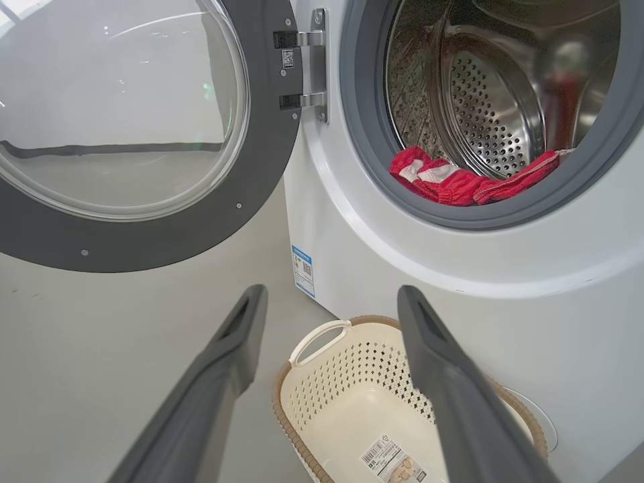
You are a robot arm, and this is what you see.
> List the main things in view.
Washing machine, open round door, red and white cloth, cream basket, gripper fingers
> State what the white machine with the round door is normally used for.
Washing clothes
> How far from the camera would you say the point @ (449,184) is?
41.9 centimetres
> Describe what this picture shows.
A two-fingered gripper is held above a cream laundry basket in front of an open white washing machine with a red and white cloth item at the drum's opening.
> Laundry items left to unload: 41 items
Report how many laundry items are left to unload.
There are 41 items left to unload.
